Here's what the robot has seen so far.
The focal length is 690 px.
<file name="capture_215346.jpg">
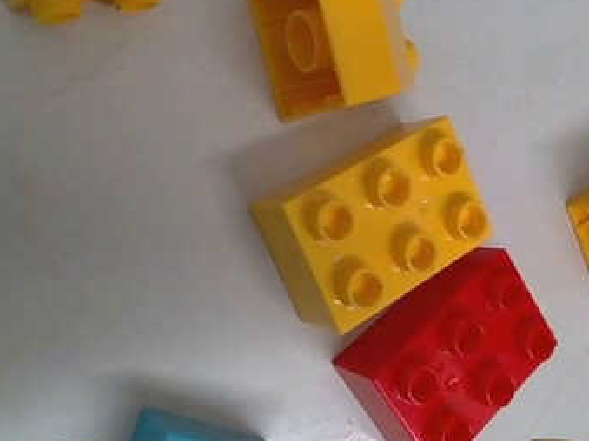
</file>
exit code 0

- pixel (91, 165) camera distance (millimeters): 143
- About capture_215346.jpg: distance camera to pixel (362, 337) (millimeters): 168
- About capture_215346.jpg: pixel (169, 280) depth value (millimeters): 150
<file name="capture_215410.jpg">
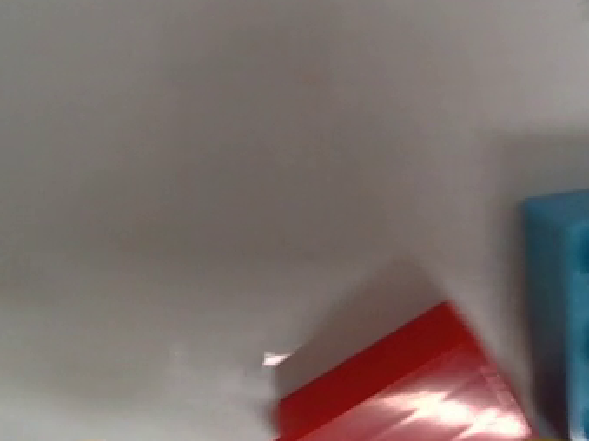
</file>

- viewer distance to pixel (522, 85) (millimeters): 119
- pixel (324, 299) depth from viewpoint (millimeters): 126
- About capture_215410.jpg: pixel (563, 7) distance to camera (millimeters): 117
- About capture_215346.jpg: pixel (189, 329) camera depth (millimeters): 153
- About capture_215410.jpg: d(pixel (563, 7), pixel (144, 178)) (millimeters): 78
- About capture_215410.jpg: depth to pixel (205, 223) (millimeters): 121
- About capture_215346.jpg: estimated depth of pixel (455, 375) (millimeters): 161
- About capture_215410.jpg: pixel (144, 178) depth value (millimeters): 118
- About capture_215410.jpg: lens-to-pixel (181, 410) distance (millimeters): 129
